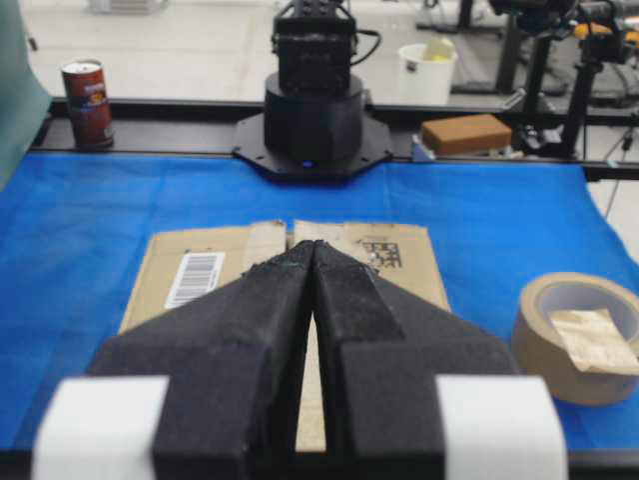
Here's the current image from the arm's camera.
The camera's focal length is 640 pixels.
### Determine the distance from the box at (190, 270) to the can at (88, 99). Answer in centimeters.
49.9 cm

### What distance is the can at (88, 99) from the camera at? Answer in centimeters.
84.8 cm

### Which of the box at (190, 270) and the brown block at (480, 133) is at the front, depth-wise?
the box

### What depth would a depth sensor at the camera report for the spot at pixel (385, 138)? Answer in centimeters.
84.1 cm

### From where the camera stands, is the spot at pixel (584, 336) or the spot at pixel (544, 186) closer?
the spot at pixel (584, 336)

